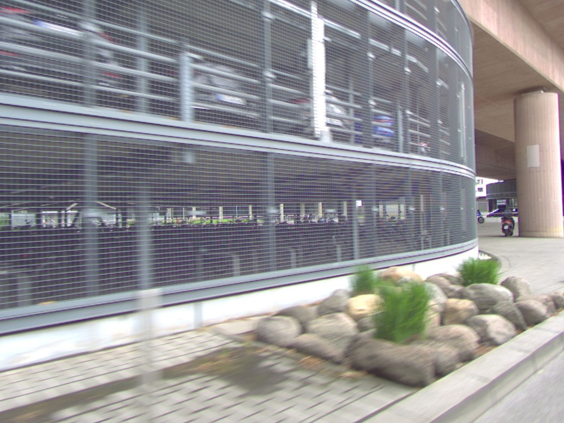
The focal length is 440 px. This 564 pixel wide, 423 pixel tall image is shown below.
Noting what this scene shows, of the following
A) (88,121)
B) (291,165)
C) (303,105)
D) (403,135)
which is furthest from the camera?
(403,135)

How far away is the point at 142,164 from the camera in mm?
5584

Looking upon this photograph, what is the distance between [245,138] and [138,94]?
4.74 ft

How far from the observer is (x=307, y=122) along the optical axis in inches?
271

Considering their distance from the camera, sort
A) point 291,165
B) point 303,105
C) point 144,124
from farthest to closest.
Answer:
point 291,165 → point 303,105 → point 144,124

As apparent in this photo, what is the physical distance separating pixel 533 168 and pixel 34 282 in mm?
24498

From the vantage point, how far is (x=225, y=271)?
11181 mm

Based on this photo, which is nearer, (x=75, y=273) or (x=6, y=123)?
(x=6, y=123)

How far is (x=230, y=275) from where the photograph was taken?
10.6 metres

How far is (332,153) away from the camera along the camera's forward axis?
22.4 feet

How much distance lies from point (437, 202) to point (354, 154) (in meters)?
3.26

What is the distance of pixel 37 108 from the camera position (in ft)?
12.4

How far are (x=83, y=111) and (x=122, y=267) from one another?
739 centimetres

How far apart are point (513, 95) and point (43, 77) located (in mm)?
28112

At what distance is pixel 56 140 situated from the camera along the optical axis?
443cm

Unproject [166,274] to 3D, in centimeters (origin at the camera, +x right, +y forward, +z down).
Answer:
(-288, 1072, 152)

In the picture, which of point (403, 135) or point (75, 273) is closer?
point (403, 135)

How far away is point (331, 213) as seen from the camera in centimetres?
683

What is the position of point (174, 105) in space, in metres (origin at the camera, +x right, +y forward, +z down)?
(-1.19, 4.72, -1.12)

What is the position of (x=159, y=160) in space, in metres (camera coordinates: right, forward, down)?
(-1.60, 5.59, -0.65)

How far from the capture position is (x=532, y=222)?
24.6 meters

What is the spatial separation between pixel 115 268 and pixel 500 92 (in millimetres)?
23213

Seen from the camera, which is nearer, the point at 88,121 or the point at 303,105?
the point at 88,121
